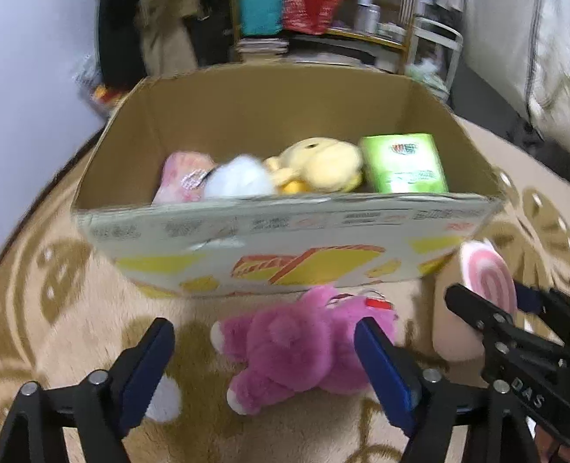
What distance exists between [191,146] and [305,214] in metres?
0.176

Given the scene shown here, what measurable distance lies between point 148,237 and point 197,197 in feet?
0.303

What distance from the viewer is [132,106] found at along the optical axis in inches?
6.16

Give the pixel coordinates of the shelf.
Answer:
[338, 8]

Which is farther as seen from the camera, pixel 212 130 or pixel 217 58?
pixel 217 58

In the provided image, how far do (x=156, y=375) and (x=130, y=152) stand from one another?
14.6 centimetres

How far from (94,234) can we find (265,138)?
181mm

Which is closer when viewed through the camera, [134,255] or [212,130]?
[134,255]

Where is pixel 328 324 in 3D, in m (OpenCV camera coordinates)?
(0.026, 0.054, 0.150)

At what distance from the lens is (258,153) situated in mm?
262

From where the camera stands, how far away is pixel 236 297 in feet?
0.644

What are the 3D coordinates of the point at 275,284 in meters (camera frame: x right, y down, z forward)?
(-0.006, 0.037, 0.185)

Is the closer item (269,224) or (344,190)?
(269,224)

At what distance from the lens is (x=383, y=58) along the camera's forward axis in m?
0.925

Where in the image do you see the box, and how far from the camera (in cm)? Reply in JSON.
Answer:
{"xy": [290, 226], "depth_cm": 12.3}

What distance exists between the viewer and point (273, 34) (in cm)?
84.4

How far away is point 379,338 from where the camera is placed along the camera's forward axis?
9.1 cm

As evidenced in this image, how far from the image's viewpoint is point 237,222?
0.379 feet

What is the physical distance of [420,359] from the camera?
174mm
